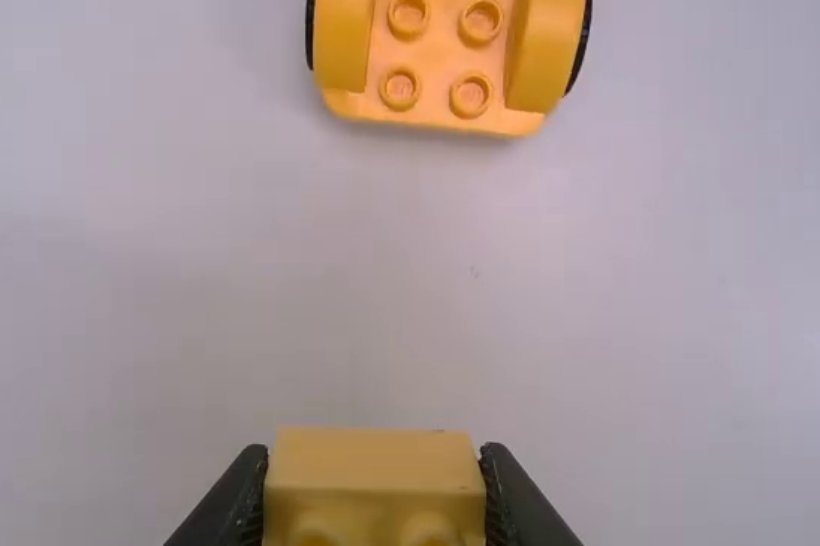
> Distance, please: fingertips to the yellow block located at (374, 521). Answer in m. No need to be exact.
That's about 0.01 m.
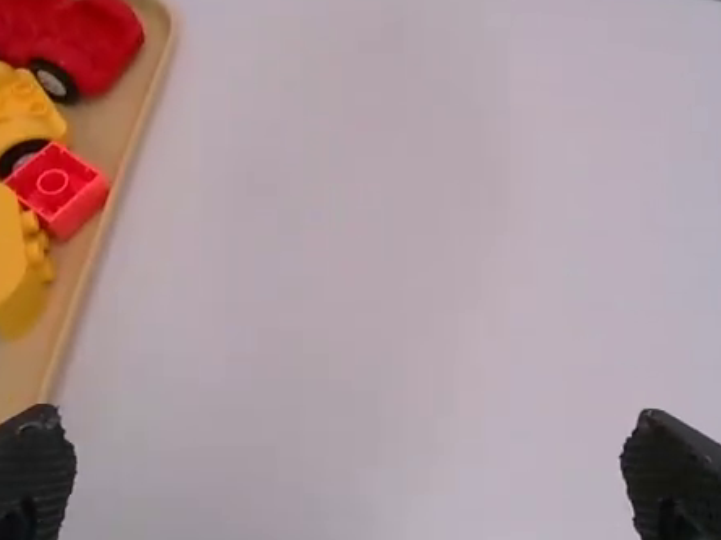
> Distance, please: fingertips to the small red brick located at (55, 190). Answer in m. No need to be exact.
That's about 0.24 m.
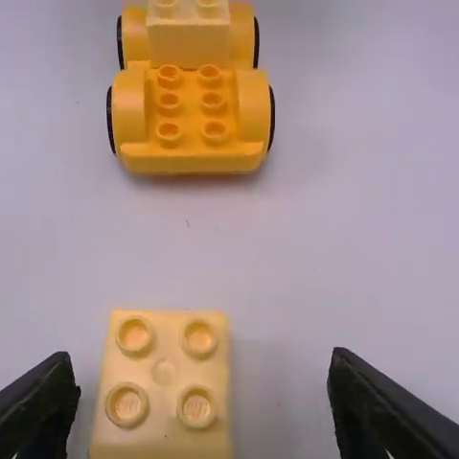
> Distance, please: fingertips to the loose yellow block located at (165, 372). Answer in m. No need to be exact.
That's about 0.01 m.
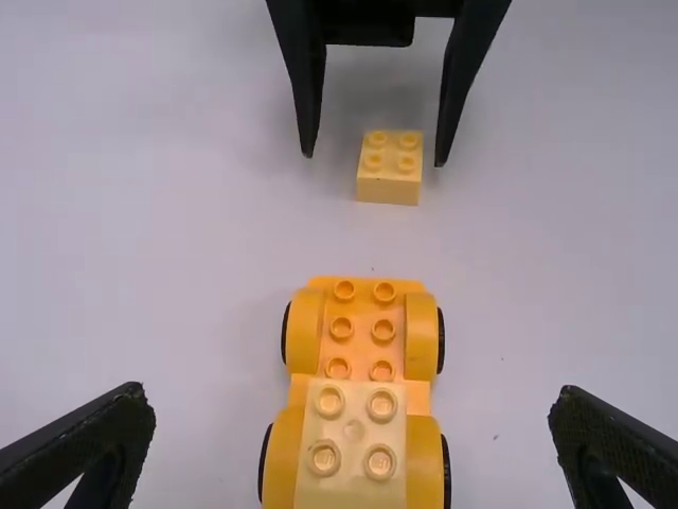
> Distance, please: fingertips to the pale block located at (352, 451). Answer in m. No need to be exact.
That's about 0.03 m.
